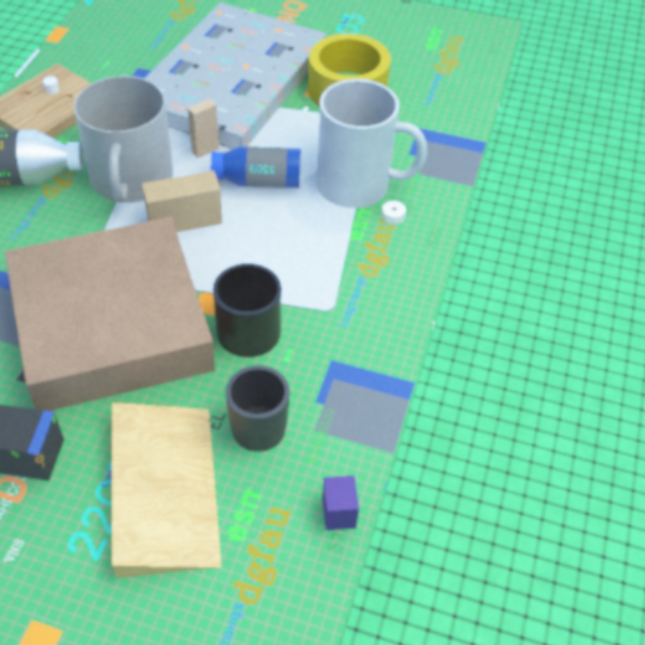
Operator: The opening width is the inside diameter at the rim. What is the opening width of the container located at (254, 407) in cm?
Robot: 4.7
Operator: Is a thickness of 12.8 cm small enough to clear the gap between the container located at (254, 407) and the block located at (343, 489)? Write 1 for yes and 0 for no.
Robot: 0
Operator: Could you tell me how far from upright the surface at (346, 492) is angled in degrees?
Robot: 90
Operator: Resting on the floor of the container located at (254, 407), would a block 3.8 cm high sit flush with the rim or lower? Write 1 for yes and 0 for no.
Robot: 1
